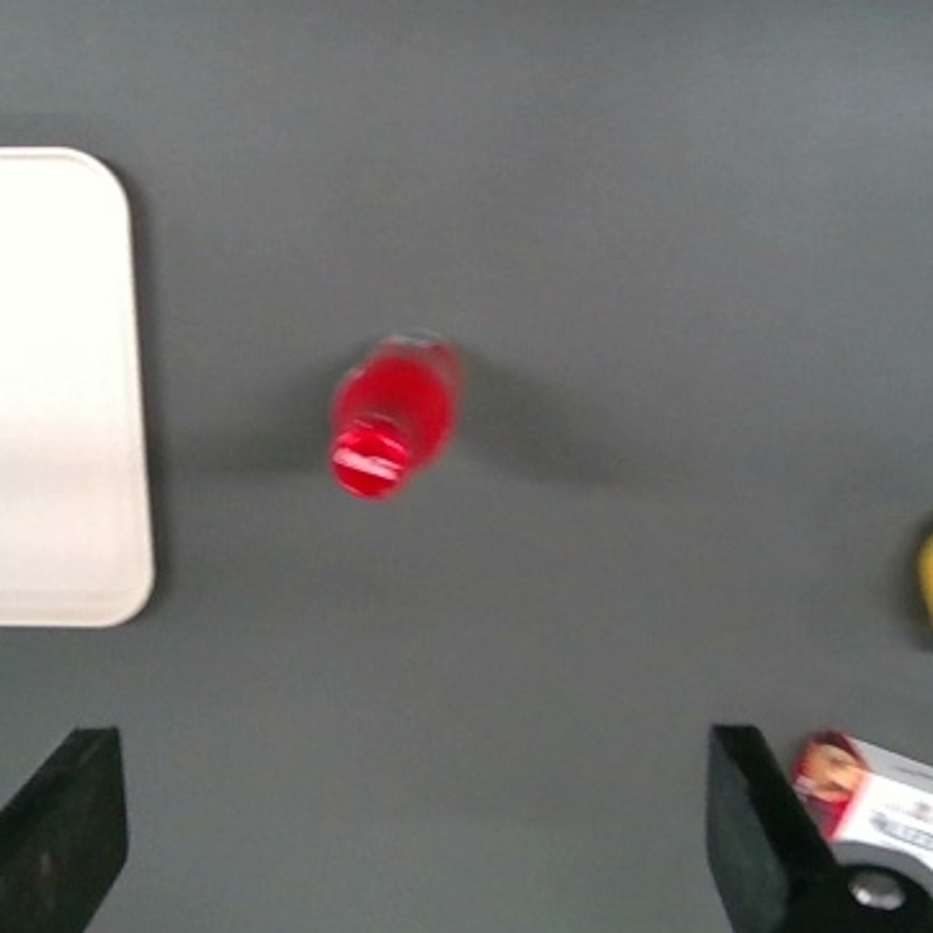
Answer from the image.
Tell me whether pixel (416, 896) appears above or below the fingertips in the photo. Below.
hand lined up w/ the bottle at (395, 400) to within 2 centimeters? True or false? False.
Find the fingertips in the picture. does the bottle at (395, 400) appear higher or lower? Higher.
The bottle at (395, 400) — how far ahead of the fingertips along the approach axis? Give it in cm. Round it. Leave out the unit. 26
